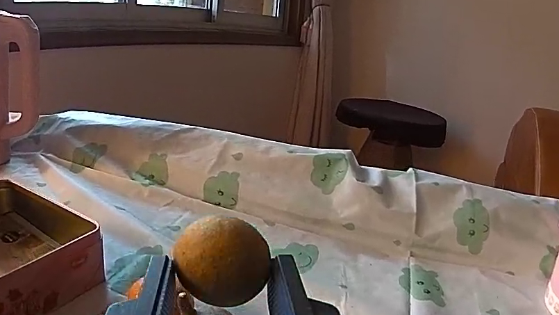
Guess how far the box is from the lens. (Unit: inches) 14.6 in
In this image, is the small round brown fruit at pixel column 221, row 259 narrower than 0.54 in? Yes or no? no
Find the depth of the small round brown fruit at pixel column 221, row 259. (Unit: inches) 4.3 in
How far apart are the box at pixel column 17, row 237 and the small round brown fruit at pixel column 221, row 259 in real space, point to point (inches)? 13.0 in
